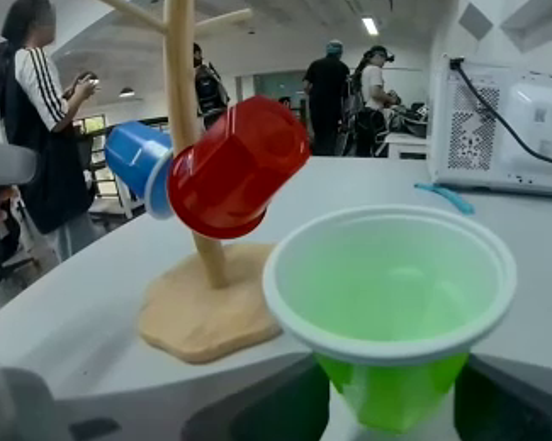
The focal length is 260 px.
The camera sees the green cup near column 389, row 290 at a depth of 9.4 centimetres.
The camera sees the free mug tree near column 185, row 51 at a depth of 17.3 centimetres.
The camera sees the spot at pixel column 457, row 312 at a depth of 6.8 centimetres.
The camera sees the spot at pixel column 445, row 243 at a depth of 7.7 centimetres.
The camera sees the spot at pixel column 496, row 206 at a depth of 32.1 centimetres.
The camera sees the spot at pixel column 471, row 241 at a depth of 6.9 centimetres.
